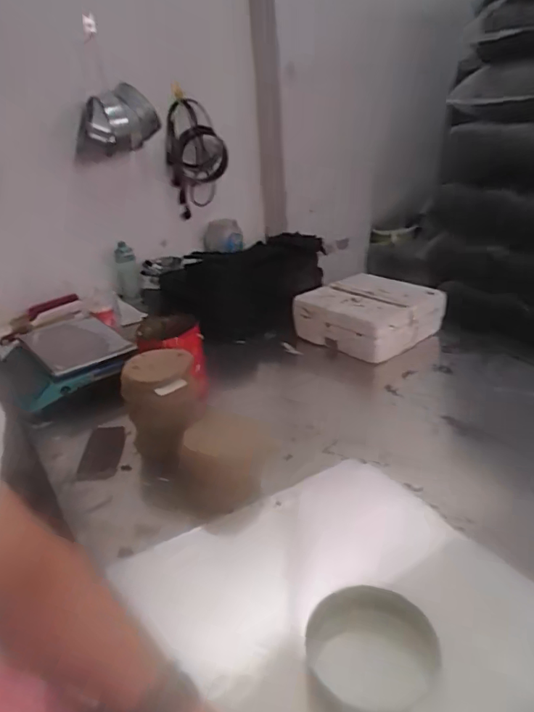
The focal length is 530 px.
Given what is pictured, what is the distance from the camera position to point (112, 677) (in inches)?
14.87

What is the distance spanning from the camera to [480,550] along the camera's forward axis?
0.882m

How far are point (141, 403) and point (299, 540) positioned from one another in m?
0.417

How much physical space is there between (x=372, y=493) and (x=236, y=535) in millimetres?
263

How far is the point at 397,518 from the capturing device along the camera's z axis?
94.2 cm

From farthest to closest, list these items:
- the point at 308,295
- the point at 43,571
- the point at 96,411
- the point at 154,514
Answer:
the point at 308,295 → the point at 96,411 → the point at 154,514 → the point at 43,571

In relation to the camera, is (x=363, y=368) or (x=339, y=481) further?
(x=363, y=368)

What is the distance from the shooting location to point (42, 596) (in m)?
0.373

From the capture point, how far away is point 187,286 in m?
1.750

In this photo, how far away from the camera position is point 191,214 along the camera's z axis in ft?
6.694

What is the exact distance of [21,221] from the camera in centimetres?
183.2

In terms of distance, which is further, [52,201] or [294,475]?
[52,201]

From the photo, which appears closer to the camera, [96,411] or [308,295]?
[96,411]

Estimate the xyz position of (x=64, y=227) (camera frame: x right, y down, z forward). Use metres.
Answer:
(-0.712, -0.452, 1.870)

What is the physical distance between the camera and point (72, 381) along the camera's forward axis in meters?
1.308

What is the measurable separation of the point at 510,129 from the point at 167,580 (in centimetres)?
165.6

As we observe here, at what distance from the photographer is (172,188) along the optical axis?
6.516 feet

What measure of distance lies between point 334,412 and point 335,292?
0.419 meters

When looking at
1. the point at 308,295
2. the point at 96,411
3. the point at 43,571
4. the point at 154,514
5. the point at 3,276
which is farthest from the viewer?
the point at 3,276

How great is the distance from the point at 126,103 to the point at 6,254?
65.0 centimetres

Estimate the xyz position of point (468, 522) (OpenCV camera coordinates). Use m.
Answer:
(0.353, 0.292, 0.934)

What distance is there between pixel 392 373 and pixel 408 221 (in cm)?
107.3

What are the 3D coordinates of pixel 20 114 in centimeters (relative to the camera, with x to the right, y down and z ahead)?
(-81.9, -80.2, 177.0)
